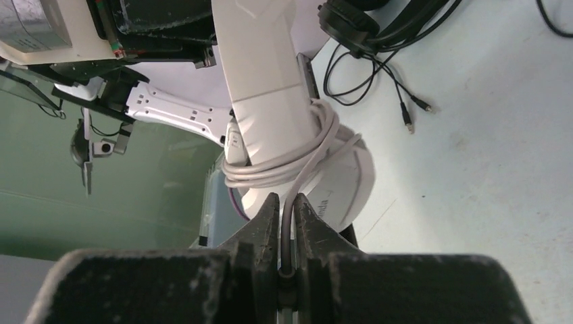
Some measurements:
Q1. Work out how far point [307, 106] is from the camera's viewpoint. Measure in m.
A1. 0.152

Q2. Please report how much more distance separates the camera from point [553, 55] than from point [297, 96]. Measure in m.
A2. 0.106

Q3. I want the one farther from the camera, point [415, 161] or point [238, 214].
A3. point [238, 214]

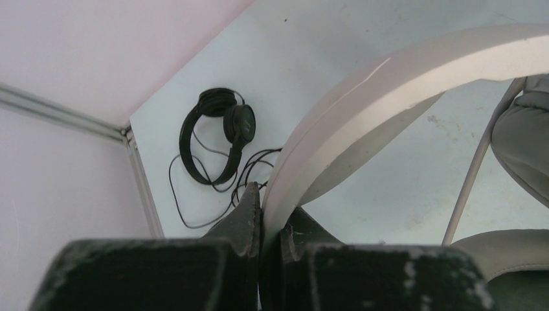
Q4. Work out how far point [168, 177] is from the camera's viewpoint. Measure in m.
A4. 0.575

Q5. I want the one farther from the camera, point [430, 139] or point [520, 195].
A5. point [430, 139]

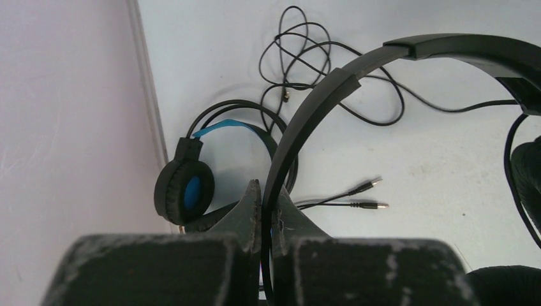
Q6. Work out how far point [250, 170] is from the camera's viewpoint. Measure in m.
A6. 0.428

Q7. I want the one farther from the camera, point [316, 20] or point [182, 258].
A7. point [316, 20]

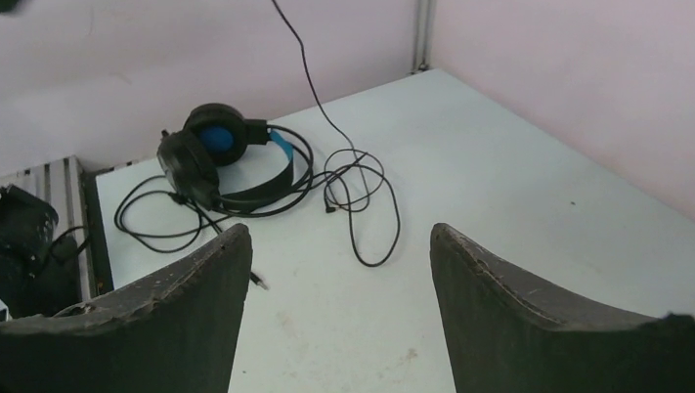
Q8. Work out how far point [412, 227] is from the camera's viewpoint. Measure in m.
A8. 0.575

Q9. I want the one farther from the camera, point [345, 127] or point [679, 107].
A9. point [345, 127]

